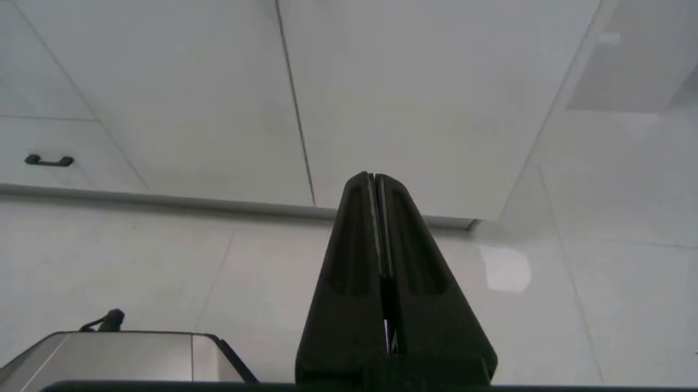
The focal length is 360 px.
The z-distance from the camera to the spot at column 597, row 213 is 889mm.
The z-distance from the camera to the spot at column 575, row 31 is 459mm.
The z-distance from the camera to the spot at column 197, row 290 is 779mm.
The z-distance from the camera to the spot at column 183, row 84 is 588mm.
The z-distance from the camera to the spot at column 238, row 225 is 882mm.
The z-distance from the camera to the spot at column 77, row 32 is 528mm.
